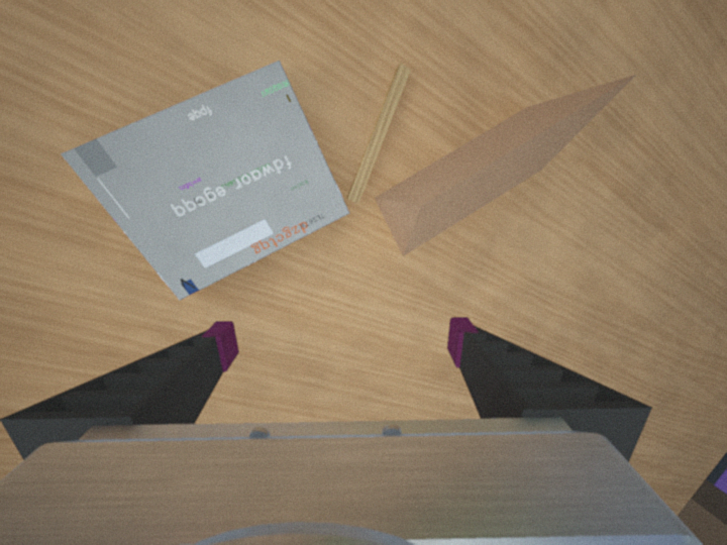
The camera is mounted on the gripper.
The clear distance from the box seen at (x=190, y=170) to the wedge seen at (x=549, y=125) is 27mm.
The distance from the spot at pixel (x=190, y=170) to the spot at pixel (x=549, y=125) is 219mm.
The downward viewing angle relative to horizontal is 66°.
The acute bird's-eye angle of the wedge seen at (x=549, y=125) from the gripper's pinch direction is 27°.
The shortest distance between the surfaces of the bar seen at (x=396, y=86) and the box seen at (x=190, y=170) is 5mm.
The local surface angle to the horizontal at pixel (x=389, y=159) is 0°.
